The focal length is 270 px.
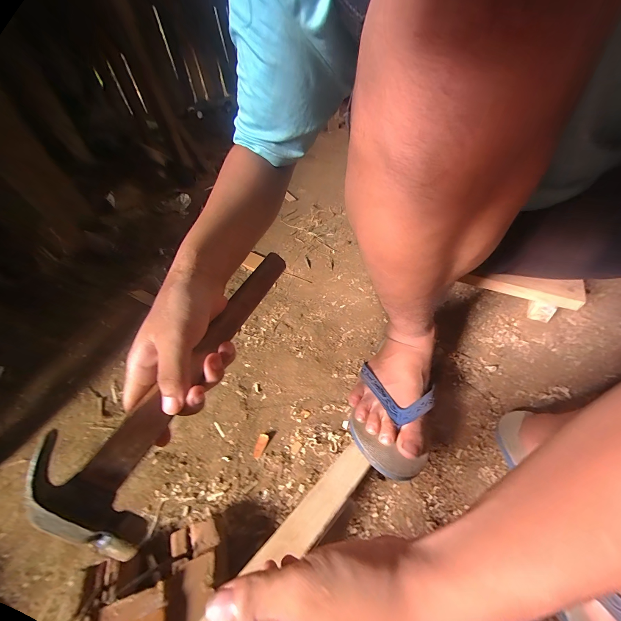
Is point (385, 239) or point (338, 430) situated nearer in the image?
point (385, 239)

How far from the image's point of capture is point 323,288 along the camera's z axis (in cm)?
62.2

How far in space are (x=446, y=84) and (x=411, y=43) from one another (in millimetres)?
20

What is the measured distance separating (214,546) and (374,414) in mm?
220

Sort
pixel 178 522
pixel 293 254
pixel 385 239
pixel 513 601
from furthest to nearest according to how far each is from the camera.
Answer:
1. pixel 293 254
2. pixel 178 522
3. pixel 385 239
4. pixel 513 601

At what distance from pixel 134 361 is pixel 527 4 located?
0.27m

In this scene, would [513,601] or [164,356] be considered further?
[164,356]

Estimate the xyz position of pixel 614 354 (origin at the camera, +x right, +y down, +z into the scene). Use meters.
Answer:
(0.510, 0.074, 0.454)

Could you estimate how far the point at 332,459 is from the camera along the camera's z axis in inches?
13.89

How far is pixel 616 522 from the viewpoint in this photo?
113mm

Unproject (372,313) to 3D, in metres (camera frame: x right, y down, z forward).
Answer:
(0.129, 0.007, 0.557)

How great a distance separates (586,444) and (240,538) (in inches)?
12.98

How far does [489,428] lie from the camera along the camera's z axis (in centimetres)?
38.2

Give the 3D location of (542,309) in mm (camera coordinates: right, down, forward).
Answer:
(423, -3, 493)

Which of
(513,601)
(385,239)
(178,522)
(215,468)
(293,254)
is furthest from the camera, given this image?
(293,254)

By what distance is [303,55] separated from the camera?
0.23m

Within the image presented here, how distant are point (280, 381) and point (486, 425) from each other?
0.31m

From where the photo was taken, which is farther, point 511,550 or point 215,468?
point 215,468

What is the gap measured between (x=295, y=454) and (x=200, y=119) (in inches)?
109.43

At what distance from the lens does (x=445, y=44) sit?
0.10m

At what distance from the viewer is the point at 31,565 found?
11.49 inches

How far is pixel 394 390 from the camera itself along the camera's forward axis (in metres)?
0.36

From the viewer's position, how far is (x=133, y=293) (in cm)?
61.6
